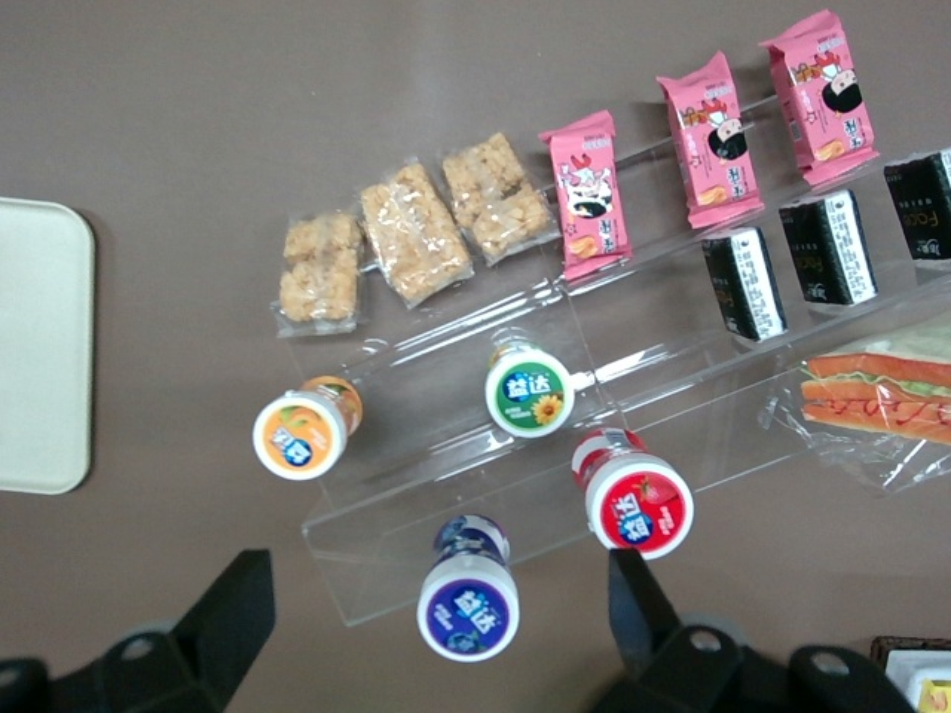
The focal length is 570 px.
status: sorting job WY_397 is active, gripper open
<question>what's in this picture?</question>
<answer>some packaged snacks, small round-lidded containers and a wrapped sandwich are spread around a clear plastic tray on a grey surface, with black gripper fingers at the bottom.</answer>
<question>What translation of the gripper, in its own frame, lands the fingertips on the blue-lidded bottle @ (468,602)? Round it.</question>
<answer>0 cm to the right, 10 cm down, 14 cm forward</answer>
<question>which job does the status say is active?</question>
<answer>the active job is WY_397.</answer>
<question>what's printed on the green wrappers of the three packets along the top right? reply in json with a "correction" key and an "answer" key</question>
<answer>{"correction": "the wrappers are pink, not green", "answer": "a cartoon character with some writing"}</answer>
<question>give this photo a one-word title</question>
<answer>snacks</answer>
